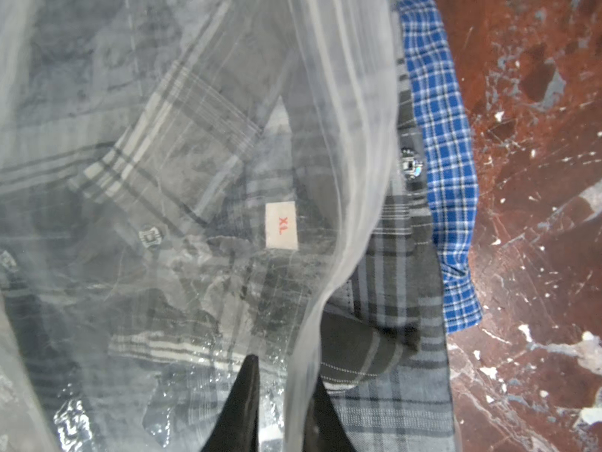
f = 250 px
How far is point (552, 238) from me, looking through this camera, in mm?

142 millimeters

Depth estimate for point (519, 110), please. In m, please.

0.136 meters

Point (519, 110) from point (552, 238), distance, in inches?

2.5 inches

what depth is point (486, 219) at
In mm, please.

143 millimeters

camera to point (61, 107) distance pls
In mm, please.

110 millimeters

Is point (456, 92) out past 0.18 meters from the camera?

nope

